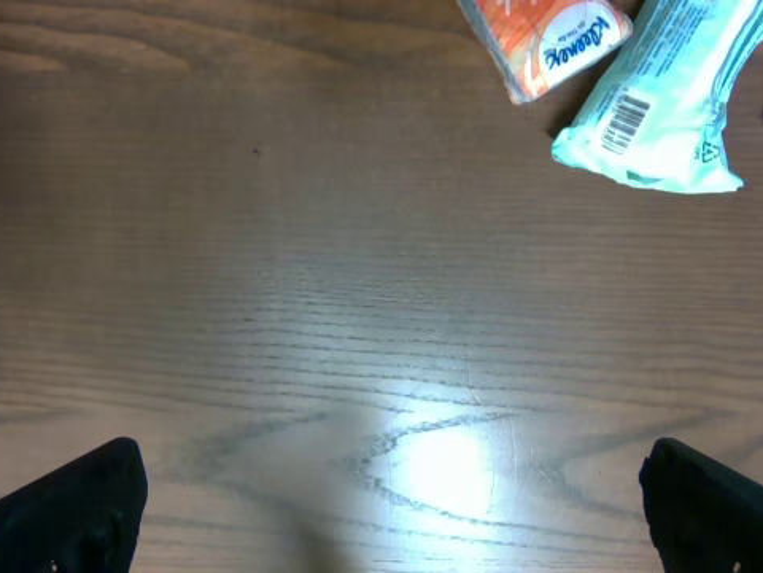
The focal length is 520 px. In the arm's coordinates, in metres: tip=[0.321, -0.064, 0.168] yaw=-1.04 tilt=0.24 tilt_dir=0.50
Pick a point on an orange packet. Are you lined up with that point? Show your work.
Orange packet: pixel (546, 37)
Going straight down, the gripper lands at: (385, 278)
Error right in the picture: about 0.065 m
Error up in the picture: about 0.108 m
Picture right, in the arm's axes = (cos(yaw), sin(yaw)) = (cos(-1.04), sin(-1.04)) = (0.506, -0.862)
Picture up, in the arm's axes = (-sin(yaw), cos(yaw)) = (0.862, 0.506)
Move = error right * picture right + error up * picture up = 0.065 * (0.506, -0.862) + 0.108 * (0.862, 0.506) = (0.126, -0.001) m
New position = tip + move = (0.321, -0.064) + (0.126, -0.001) = (0.447, -0.065) m
Length of the move = sqrt(0.126^2 + (-0.001)^2) = 0.126 m
Lined up (within 0.02 m)? 0.126 >= 0.02, so no
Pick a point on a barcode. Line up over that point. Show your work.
Barcode: pixel (630, 109)
Going straight down, the gripper lands at: (385, 278)
Error right in the picture: about 0.103 m
Error up in the picture: about 0.082 m
Picture right, in the arm's axes = (cos(yaw), sin(yaw)) = (cos(-1.04), sin(-1.04)) = (0.506, -0.862)
Picture up, in the arm's axes = (-sin(yaw), cos(yaw)) = (0.862, 0.506)
Move = error right * picture right + error up * picture up = 0.103 * (0.506, -0.862) + 0.082 * (0.862, 0.506) = (0.123, -0.047) m
New position = tip + move = (0.321, -0.064) + (0.123, -0.047) = (0.444, -0.111) m
Length of the move = sqrt(0.123^2 + (-0.047)^2) = 0.132 m
Lined up before moving (within 0.02 m)? 0.132 >= 0.02, so no
